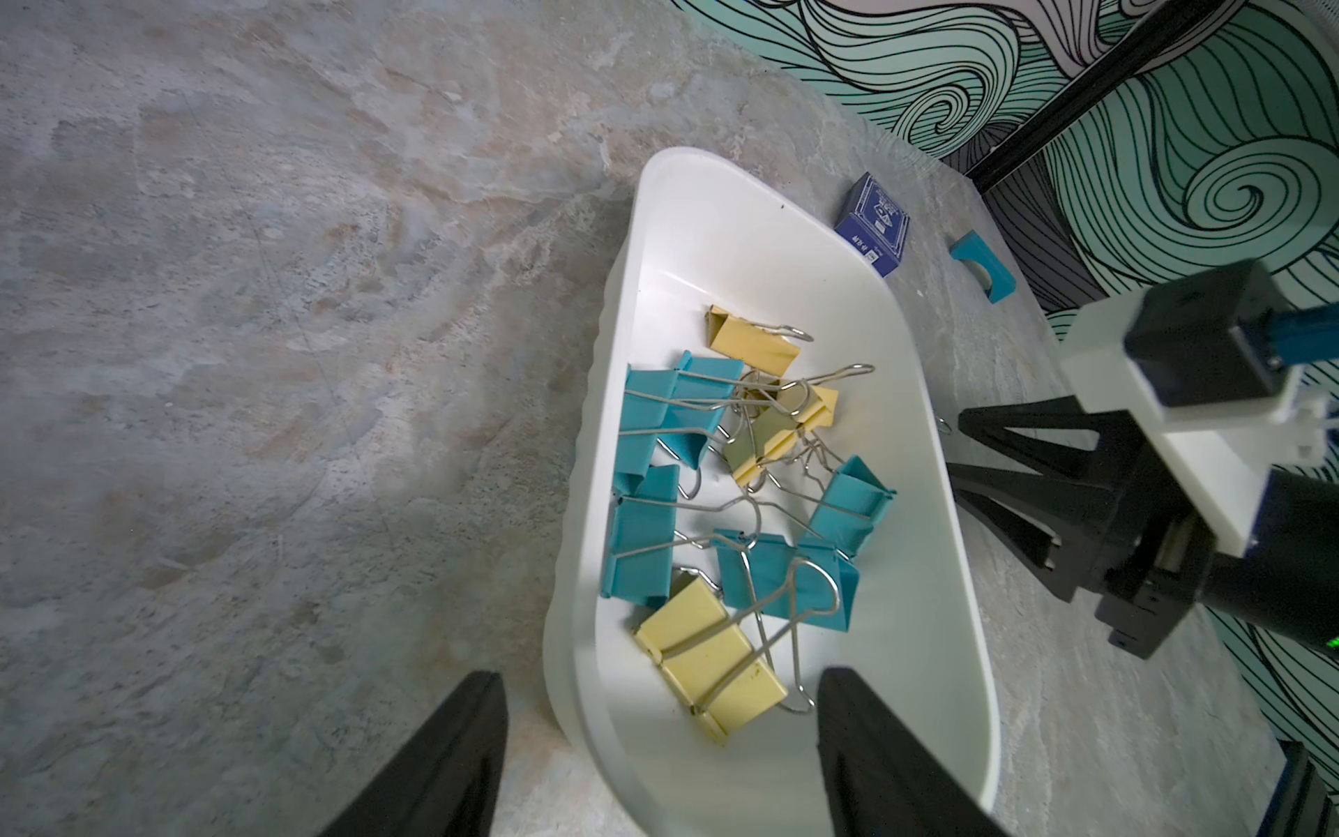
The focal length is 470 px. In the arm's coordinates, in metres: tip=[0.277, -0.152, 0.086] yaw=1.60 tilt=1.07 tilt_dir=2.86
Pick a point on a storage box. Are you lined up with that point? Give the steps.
Storage box: pixel (725, 239)
Where the gripper would land if lowered vertically: (548, 701)
Gap right in the picture ≈ 0.068 m
Gap up in the picture ≈ 0.214 m
Picture right, in the arm's axes = (cos(yaw), sin(yaw)) = (cos(1.60), sin(1.60)) = (-0.029, 1.000)
Picture up, in the arm's axes = (-sin(yaw), cos(yaw)) = (-1.000, -0.029)
Move = gap right × picture right + gap up × picture up = 0.068 × (-0.029, 1.000) + 0.214 × (-1.000, -0.029) = (-0.216, 0.062) m
Goal = tip + move = (0.277, -0.152) + (-0.216, 0.062) = (0.061, -0.090) m
Length of the move = √((-0.216)² + 0.062²) = 0.225 m
Lined up (within 0.02 m)? 0.225 ≥ 0.02, so no
